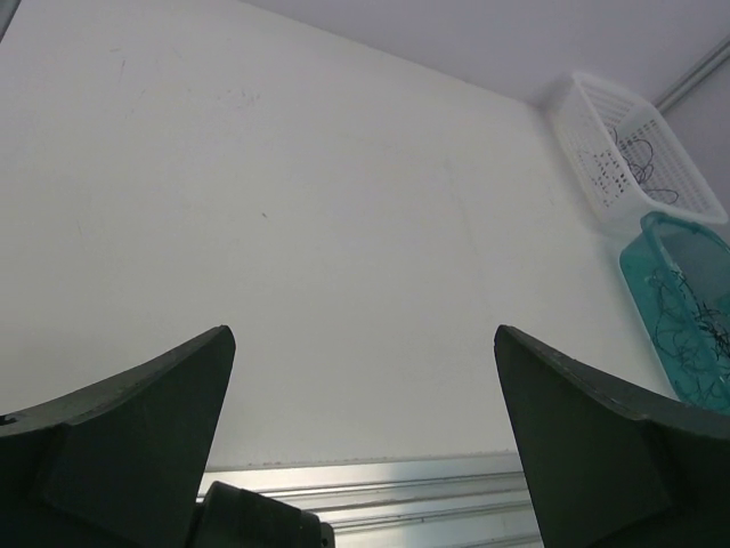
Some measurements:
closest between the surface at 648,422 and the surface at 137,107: The surface at 648,422
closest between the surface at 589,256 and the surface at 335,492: The surface at 335,492
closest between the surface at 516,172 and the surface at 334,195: The surface at 334,195
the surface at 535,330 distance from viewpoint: 605 mm
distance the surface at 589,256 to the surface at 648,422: 773 mm
